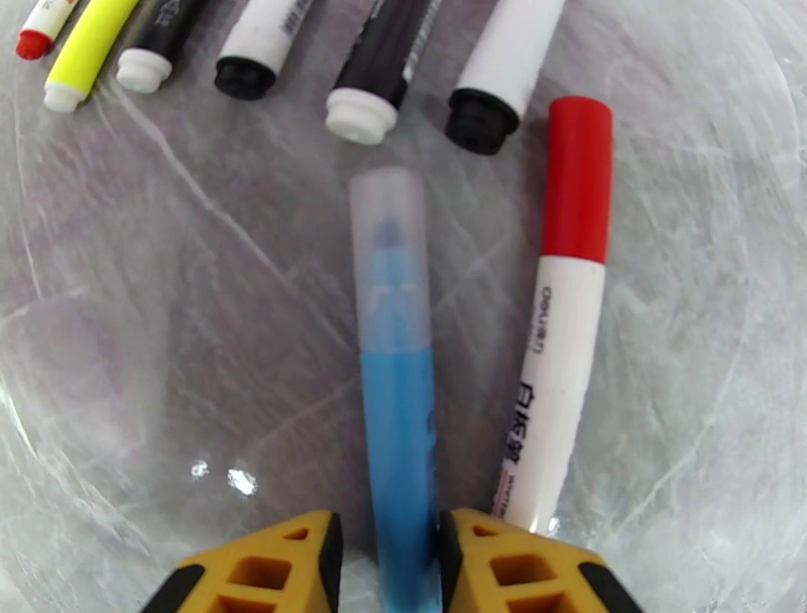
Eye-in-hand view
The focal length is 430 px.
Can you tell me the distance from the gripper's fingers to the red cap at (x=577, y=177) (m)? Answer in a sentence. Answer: The separation between the fingertips and the red cap at (x=577, y=177) measures 0.087m.
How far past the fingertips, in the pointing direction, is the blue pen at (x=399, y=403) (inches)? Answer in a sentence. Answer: Looking down the gripper's axis, the fingertips are behind the blue pen at (x=399, y=403) by 0.3in.
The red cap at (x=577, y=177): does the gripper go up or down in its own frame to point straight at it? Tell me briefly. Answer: Go up.
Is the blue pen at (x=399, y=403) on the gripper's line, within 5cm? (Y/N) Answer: Y
